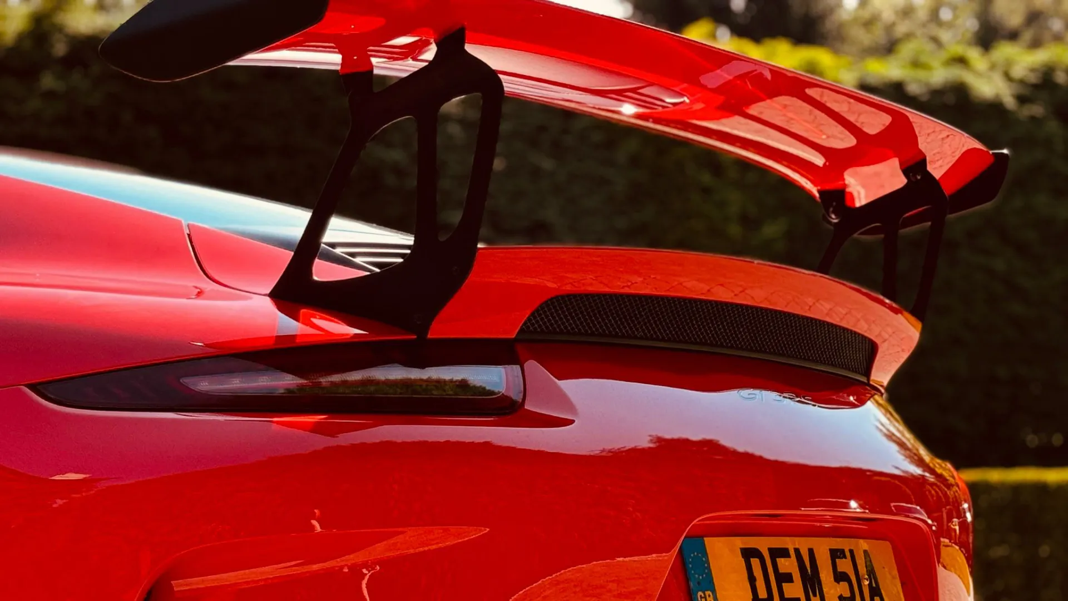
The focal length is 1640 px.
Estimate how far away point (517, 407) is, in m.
1.679
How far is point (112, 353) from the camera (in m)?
1.581
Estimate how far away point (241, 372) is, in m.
1.605
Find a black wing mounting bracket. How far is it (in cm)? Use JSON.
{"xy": [428, 252], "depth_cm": 170.3}
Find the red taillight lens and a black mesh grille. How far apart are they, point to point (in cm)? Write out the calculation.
Red taillight lens: at (315, 383), depth: about 162.7 cm
Black mesh grille: at (702, 326), depth: about 187.7 cm
Gap across the image: about 41.3 cm
Depth gap = 187.7 - 162.7 = 25.0 cm
Distance = sqrt(gap across the image^2 + depth gap^2) = sqrt(41.3^2 + 25.0^2) = 48.3 cm
